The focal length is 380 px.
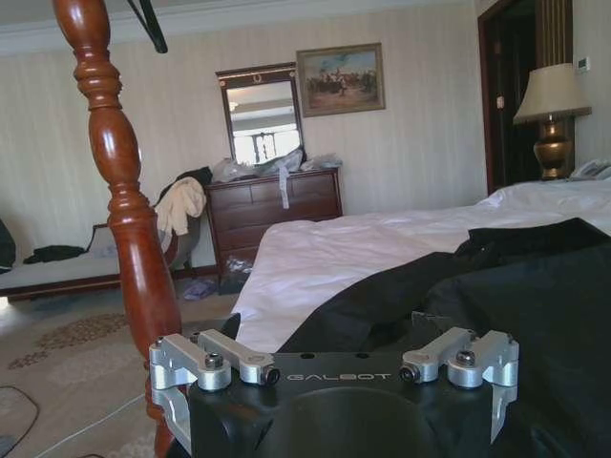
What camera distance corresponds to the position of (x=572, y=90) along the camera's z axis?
231.0cm

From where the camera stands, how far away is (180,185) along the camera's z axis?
298.8cm

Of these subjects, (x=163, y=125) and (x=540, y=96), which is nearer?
(x=540, y=96)

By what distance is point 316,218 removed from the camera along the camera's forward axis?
3322mm

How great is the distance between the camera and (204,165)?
12.101 ft

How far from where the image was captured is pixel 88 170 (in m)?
3.634

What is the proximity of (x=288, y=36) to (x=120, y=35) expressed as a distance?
1.565 meters

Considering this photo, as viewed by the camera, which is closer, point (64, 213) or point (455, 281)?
point (455, 281)

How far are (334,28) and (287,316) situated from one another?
3.597 meters

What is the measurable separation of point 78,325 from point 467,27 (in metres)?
4.292

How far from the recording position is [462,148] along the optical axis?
12.473 feet

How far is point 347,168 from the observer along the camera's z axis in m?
3.773

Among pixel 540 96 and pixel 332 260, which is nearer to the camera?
pixel 332 260

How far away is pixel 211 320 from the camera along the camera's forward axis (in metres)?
2.476

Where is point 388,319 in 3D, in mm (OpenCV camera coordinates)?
(98, 104, 457)

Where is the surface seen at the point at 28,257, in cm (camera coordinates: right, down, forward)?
(-278.8, 23.2, 371.4)

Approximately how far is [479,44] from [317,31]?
5.179 ft
